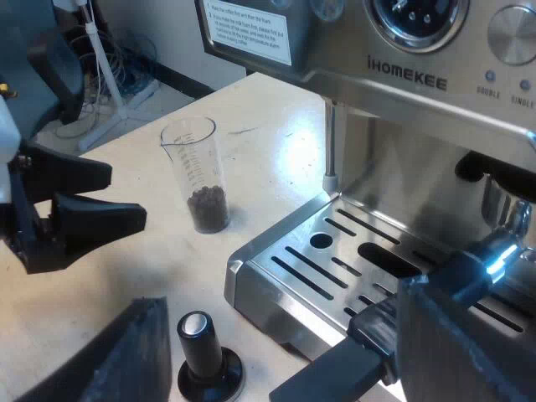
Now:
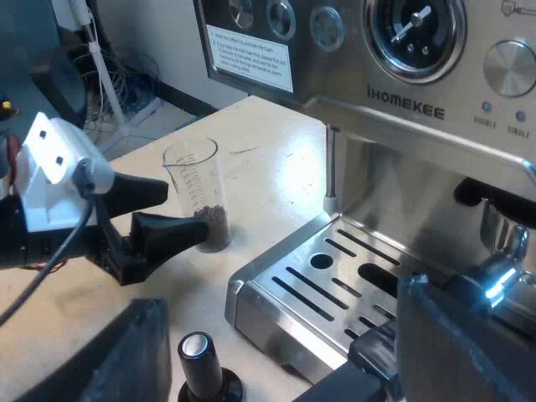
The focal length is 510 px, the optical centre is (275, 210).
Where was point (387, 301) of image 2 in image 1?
[387, 279]
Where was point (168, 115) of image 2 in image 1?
[166, 97]
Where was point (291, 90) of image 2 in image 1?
[289, 64]
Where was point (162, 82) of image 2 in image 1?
[159, 64]
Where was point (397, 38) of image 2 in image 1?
[398, 6]
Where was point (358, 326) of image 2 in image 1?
[357, 305]
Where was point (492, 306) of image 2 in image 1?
[493, 282]
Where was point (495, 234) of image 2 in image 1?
[497, 210]
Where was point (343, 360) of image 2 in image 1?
[343, 337]
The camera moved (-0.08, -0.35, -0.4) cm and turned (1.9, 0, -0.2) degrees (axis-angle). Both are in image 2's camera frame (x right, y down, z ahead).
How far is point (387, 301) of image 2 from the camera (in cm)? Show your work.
In image 1: (387, 279)
Lens distortion: small
Without the rotation = (387, 279) rotated by (-1.9, 0, 0.2) degrees = (387, 297)
Disparity in y = 297 - 301 = -4 px, too small to triangulate
Depth by eye ≈ 38.6 cm
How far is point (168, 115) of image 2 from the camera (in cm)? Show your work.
In image 1: (166, 97)
Lens distortion: small
Without the rotation = (166, 97) rotated by (-1.9, 0, 0.2) degrees = (167, 114)
Disparity in x = 167 - 168 = -1 px, too small to triangulate
Depth by eye ≈ 243.9 cm
